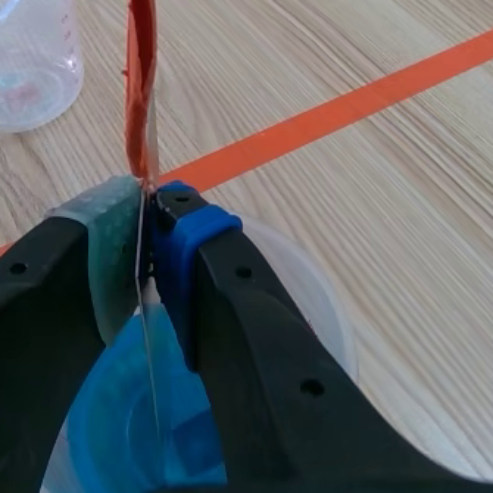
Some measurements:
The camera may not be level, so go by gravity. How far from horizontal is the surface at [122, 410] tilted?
26°.
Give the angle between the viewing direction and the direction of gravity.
31°.
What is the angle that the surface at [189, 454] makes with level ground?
5°.
